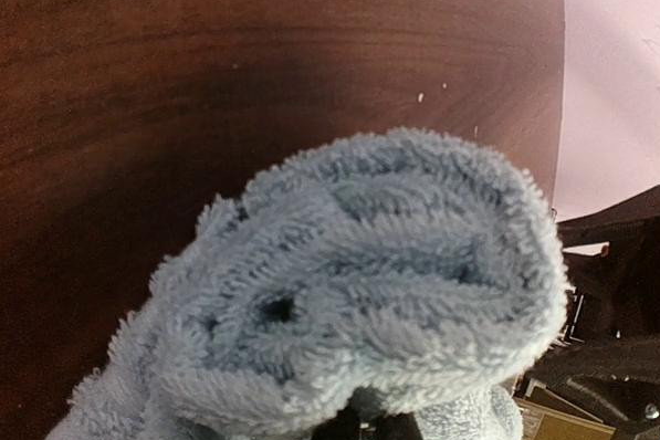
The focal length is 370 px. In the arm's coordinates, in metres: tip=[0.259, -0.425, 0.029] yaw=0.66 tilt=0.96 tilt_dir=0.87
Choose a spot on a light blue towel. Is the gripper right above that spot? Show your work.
Light blue towel: pixel (381, 275)
Going straight down, the gripper lands at: (302, 358)
Error right in the image ≈ -0.017 m (as if seen from straight overhead; perspective puts the point's pixel right of the landing spot)
Error up in the image ≈ 0.048 m
Image right, in the arm's axes = (cos(yaw), sin(yaw)) = (cos(0.66), sin(0.66)) = (0.790, 0.613)
Image up, in the arm's axes = (-sin(yaw), cos(yaw)) = (-0.613, 0.790)
Move = error right × image right + error up × image up = -0.017 × (0.790, 0.613) + 0.048 × (-0.613, 0.790) = (-0.043, 0.027) m
Target = tip + move = (0.259, -0.425) + (-0.043, 0.027) = (0.216, -0.398) m
Distance to move = √((-0.043)² + 0.027²) = 0.051 m
Lined up (within 0.02 m)? 0.051 ≥ 0.02, so no
